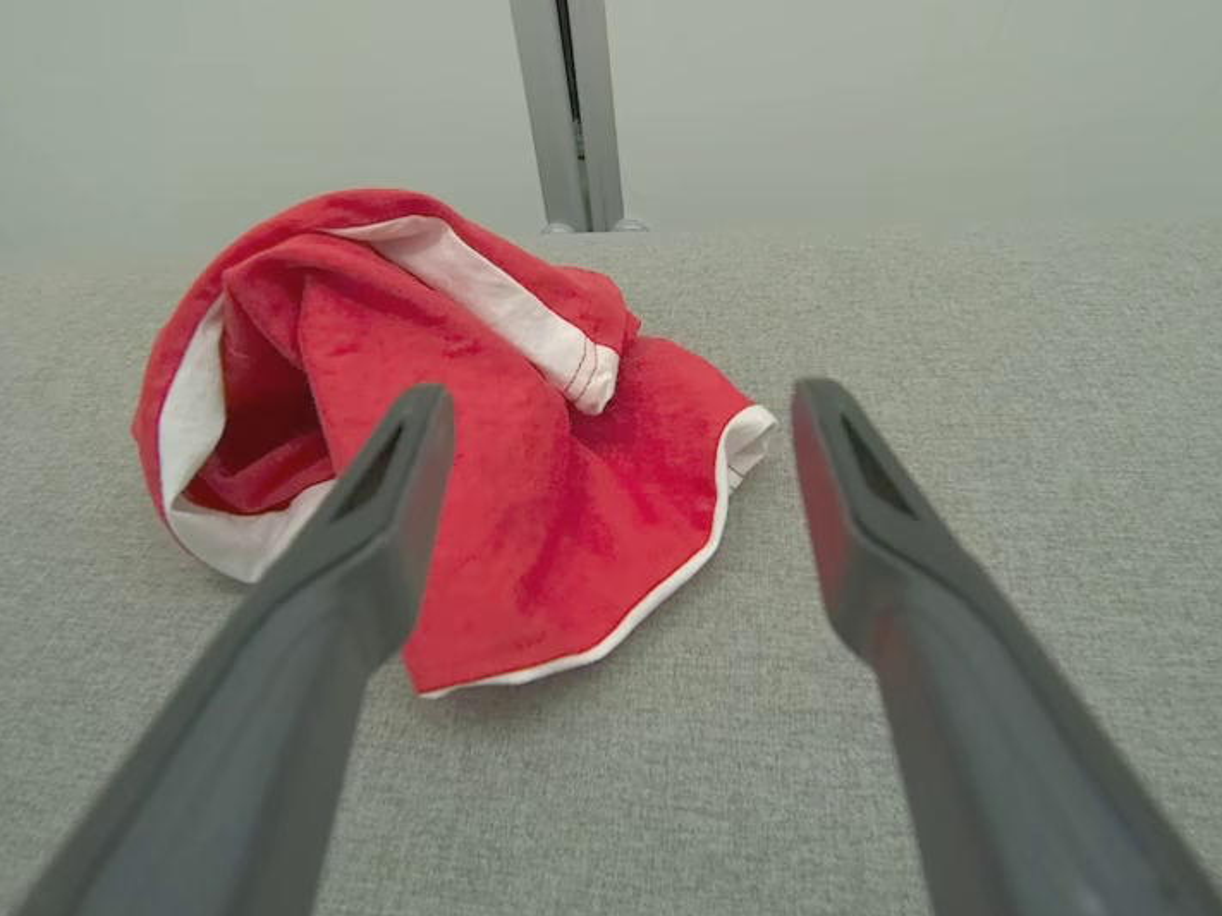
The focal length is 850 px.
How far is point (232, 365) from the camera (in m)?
0.252
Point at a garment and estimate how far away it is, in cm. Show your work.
Pixel: (365, 296)
Opposite edges: (190, 289), (679, 585)
Apparent span = √((679 − 190)² + (585 − 289)²) = 572 px
True span ≈ 16.4 cm
Distance = focal length × true span / apparent span = 850 × 16.4 / 572 = 24.4 cm
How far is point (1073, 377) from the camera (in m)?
0.314
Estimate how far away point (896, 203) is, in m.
0.736
